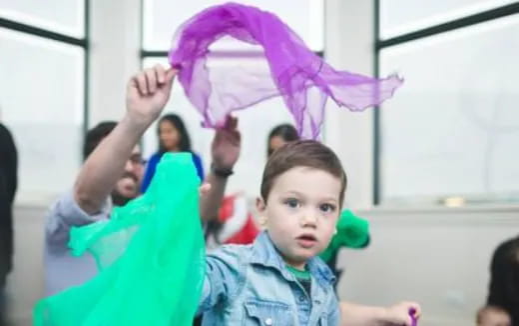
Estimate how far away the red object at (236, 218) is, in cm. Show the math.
Endpoints: (238, 193), (238, 244)
True size ≈ 20.5 cm
Size in pixels = 244 - 193 = 51 px
Focal length ≈ 750 px
Distance from the camera = focal length * true size / size in pixels = 750 * 20.5 / 51 = 301.5 cm
